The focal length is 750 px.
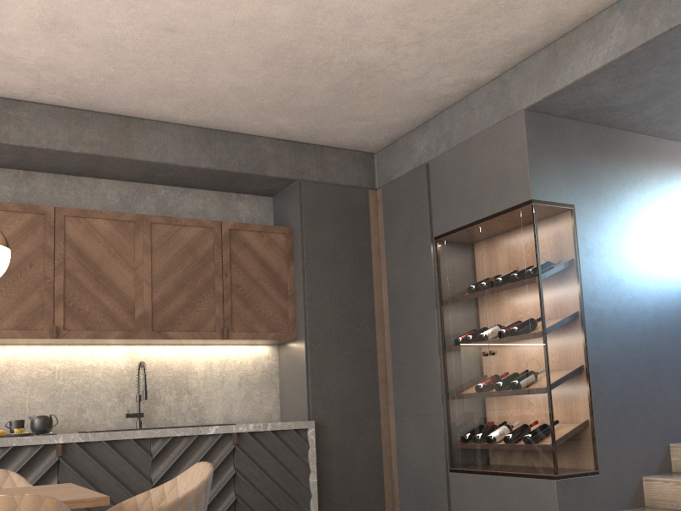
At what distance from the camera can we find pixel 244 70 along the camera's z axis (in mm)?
4572

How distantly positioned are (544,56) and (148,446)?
11.1 ft

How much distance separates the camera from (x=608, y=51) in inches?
157

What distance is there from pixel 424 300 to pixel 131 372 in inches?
84.5

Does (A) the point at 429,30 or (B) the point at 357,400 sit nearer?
(A) the point at 429,30

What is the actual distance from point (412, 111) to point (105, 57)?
2.06 metres

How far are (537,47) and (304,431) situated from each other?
2931 millimetres

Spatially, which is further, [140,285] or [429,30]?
[140,285]

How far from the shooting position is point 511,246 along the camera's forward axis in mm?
4571

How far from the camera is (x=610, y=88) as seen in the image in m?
4.30

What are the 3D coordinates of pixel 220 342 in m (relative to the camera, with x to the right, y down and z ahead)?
(-0.88, 0.64, 5.46)

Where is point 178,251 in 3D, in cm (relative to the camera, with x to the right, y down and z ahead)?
(-114, -3, 527)

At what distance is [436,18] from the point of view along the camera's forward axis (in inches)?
160

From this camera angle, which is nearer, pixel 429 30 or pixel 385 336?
pixel 429 30

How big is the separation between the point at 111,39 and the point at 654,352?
12.3 feet

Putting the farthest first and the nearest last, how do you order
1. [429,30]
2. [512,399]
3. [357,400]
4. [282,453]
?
[357,400] > [282,453] > [512,399] > [429,30]

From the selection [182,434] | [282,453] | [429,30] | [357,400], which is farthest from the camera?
[357,400]

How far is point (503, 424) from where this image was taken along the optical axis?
14.8 ft

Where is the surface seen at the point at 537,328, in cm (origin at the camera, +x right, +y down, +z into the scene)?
(115, 43, 432)

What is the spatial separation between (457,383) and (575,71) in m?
2.09

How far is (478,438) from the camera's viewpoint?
4.71 m

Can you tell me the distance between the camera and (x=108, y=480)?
4516 mm

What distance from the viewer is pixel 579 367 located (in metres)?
4.34
